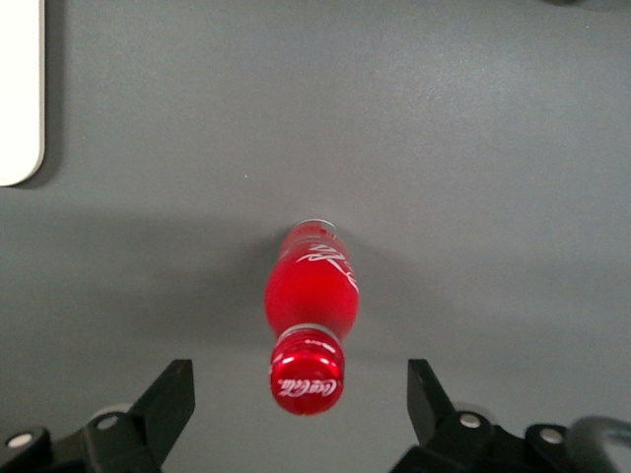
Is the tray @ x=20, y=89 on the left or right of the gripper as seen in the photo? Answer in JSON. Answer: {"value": "left"}
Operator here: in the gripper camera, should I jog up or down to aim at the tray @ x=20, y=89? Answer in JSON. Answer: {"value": "up"}
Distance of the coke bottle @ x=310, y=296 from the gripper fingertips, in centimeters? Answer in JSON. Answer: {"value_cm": 3.2}
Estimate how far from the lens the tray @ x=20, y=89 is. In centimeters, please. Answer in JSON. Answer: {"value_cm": 27.8}
